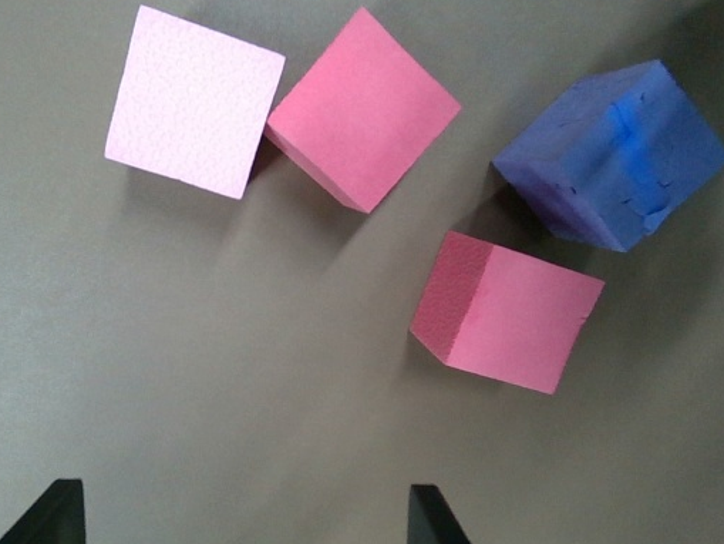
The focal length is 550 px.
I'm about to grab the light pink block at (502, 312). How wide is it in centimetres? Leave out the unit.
7.8
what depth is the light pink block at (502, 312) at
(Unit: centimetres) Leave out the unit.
25.8
